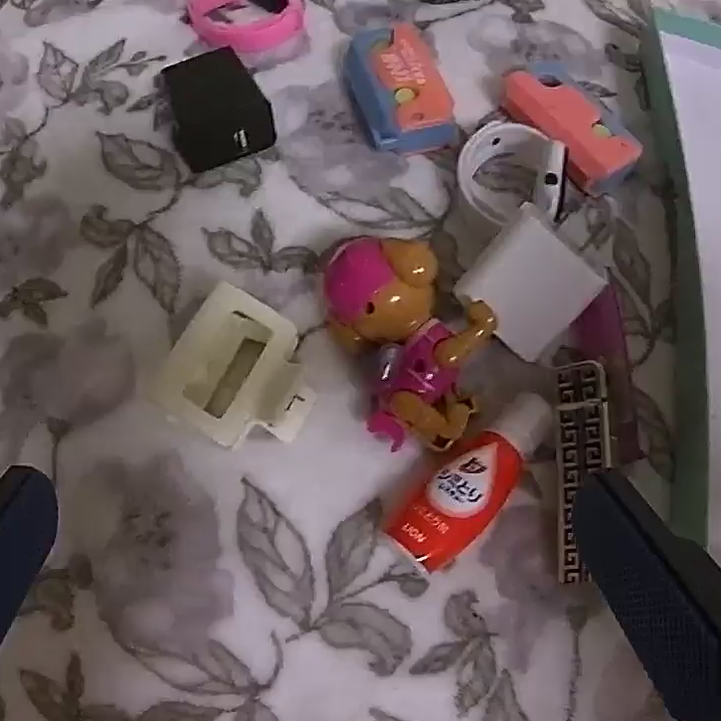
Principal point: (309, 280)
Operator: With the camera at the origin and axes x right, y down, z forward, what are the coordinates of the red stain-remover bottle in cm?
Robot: (4.7, 6.8, 18.8)
